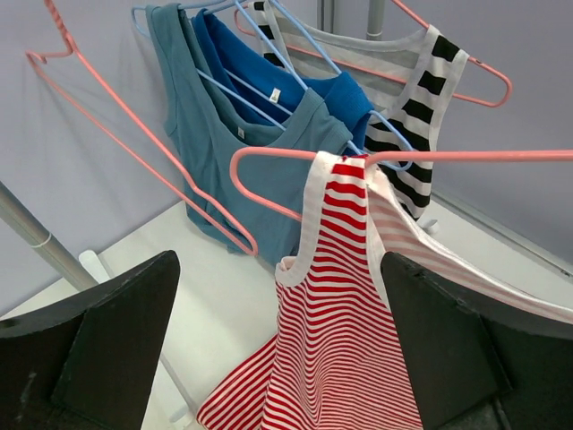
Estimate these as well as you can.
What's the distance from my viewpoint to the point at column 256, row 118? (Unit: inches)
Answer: 17.4 inches.
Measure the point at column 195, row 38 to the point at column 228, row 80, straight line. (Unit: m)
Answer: 0.062 metres.
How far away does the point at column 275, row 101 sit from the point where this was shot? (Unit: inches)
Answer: 16.3 inches.
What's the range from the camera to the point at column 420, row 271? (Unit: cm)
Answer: 12.1 centimetres.
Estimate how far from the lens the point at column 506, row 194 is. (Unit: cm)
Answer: 65.7 centimetres.
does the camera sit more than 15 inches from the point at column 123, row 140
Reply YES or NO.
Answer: YES.
